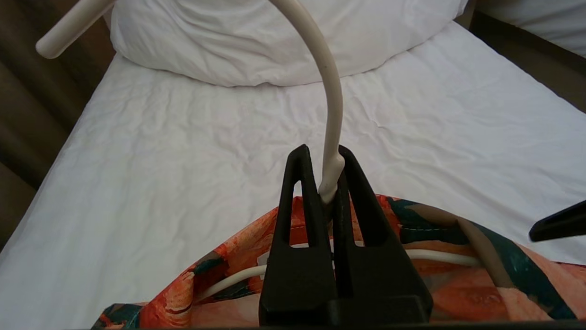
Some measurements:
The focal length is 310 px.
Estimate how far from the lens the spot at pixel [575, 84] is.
1378 millimetres
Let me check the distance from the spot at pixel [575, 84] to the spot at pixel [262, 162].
1571 millimetres
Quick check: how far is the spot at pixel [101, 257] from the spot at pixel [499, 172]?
691 millimetres
